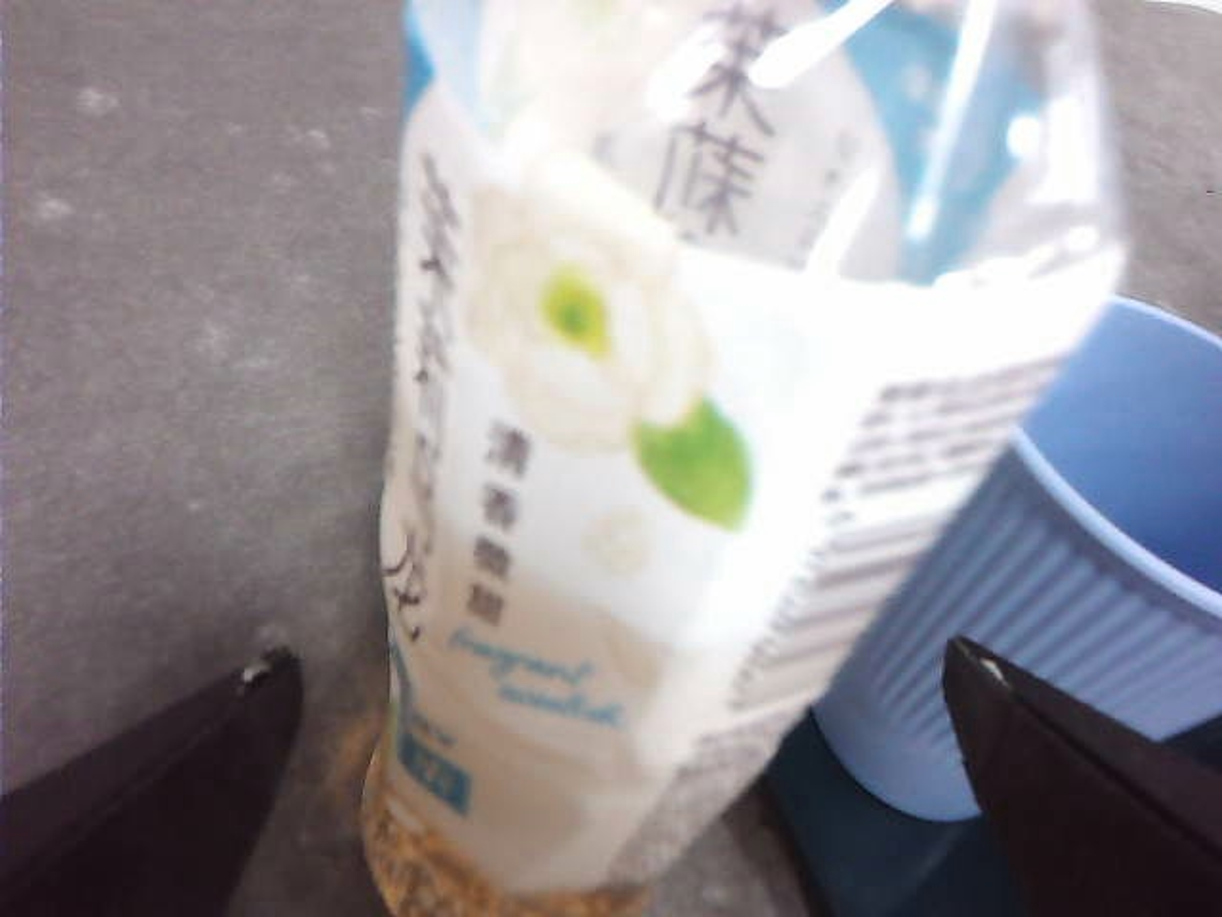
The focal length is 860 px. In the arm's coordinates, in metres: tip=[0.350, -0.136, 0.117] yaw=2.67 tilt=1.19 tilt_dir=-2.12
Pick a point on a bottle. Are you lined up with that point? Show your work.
Bottle: at (631, 478)
Where the gripper would land if it went straight down: (550, 910)
Gap right in the picture ≈ -0.011 m (measured in the arm's xy plane; from this camera angle, the point appears right of the landing spot)
Gap up in the picture ≈ -0.022 m (measured in the arm's xy plane; from this camera angle, the point appears above the landing spot)
Picture right, in the arm's axes = (cos(yaw), sin(yaw)) = (cos(2.67), sin(2.67)) = (-0.891, 0.454)
Picture up, in the arm's axes = (-sin(yaw), cos(yaw)) = (-0.454, -0.891)
Move = gap right × picture right + gap up × picture up = -0.011 × (-0.891, 0.454) + (-0.022) × (-0.454, -0.891) = (0.020, 0.015) m
New position = tip + move = (0.350, -0.136) + (0.020, 0.015) = (0.370, -0.121) m
Length of the move = √(0.020² + 0.015²) = 0.025 m
Lined up (within 0.02 m)? 0.025 ≥ 0.02, so no
